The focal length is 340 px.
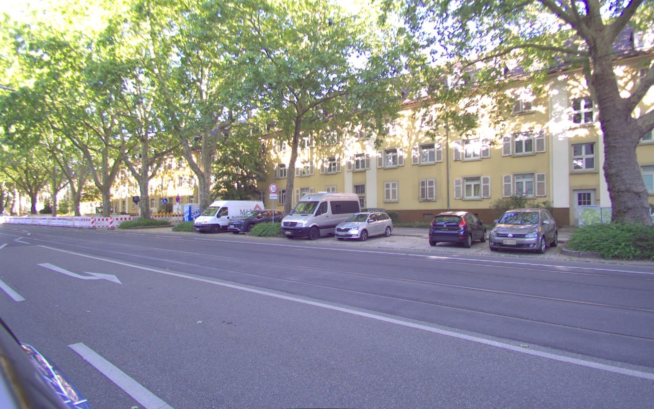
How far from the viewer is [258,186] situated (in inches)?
1628

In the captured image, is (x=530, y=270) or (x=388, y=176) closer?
(x=530, y=270)

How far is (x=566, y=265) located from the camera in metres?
8.79

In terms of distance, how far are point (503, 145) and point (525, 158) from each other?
1713 millimetres

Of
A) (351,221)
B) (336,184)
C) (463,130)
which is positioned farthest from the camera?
(336,184)

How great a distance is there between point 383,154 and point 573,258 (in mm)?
20886

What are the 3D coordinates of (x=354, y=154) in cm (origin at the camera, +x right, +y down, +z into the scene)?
(316, -457, 3253)

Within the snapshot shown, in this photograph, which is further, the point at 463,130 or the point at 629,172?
the point at 463,130

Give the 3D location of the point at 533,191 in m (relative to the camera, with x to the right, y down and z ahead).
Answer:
(14.73, -0.79, 23.60)

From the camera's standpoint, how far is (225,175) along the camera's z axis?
37650 millimetres

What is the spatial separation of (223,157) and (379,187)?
1912cm

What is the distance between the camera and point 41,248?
48.3 ft

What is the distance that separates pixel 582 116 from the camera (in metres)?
26.9

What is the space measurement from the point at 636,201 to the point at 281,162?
3182 cm

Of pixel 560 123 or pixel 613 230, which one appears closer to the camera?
pixel 613 230

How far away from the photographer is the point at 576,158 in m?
22.1

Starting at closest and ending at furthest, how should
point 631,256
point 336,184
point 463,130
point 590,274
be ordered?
point 590,274, point 631,256, point 463,130, point 336,184

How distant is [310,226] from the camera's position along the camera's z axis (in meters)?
18.2

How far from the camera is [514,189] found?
2417cm

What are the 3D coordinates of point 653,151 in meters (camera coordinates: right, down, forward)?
(19.25, -2.92, 19.74)

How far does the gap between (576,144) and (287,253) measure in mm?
20996

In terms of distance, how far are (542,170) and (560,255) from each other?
14.2 m

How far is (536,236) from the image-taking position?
38.4 feet
